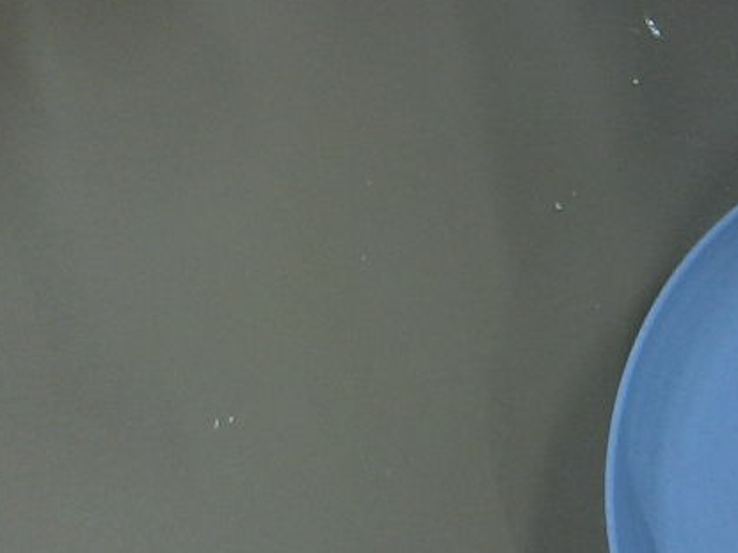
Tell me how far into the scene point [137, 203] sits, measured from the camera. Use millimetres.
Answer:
285 millimetres.
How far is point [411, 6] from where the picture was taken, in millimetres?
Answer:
288 millimetres.
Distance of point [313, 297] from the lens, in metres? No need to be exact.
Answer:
0.28 metres.
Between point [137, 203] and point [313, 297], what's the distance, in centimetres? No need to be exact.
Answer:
7 centimetres.
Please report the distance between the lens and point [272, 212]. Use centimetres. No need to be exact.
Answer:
28 centimetres.
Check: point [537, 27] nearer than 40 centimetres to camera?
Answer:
Yep.
